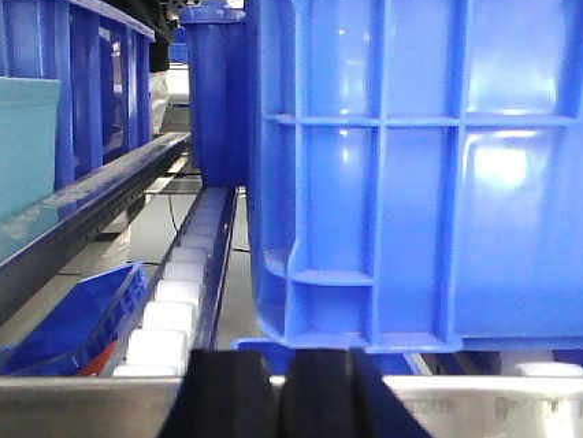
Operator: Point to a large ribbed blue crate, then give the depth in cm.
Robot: (481, 123), 23.0 centimeters
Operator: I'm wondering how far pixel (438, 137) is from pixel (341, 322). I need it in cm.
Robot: 7.7 centimeters
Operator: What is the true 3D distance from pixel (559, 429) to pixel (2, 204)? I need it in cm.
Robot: 31.7 centimeters
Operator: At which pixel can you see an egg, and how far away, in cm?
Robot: I can't see the egg here.
